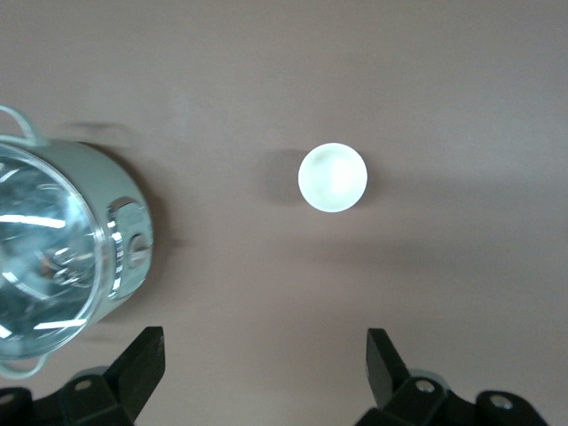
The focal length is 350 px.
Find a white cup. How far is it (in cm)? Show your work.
Pixel: (332, 175)
Opposite edges: (298, 177), (366, 177)
Span in pixels = 366 - 298 = 68 px
Actual span ≈ 7.8 cm
Depth = focal length * actual span / span in pixels = 350 * 7.8 / 68 = 40.1 cm
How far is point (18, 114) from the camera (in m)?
0.348
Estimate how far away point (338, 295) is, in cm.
49.7
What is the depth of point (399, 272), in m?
0.488
